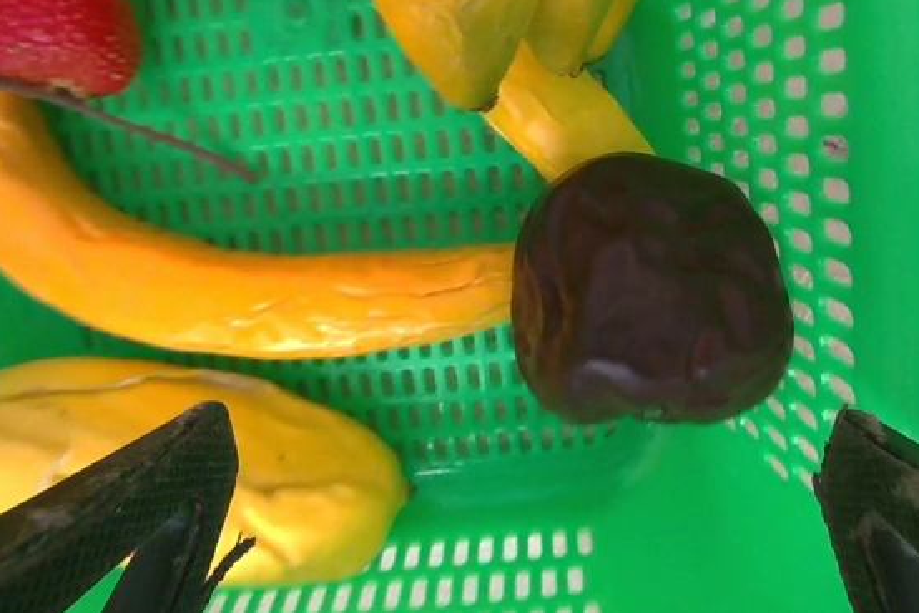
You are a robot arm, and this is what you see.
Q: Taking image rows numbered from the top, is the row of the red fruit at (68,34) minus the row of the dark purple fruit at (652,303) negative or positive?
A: negative
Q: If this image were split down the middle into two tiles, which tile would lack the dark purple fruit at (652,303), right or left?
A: left
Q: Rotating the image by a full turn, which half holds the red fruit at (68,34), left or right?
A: left
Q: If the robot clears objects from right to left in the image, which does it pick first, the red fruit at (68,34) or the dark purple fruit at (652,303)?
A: the dark purple fruit
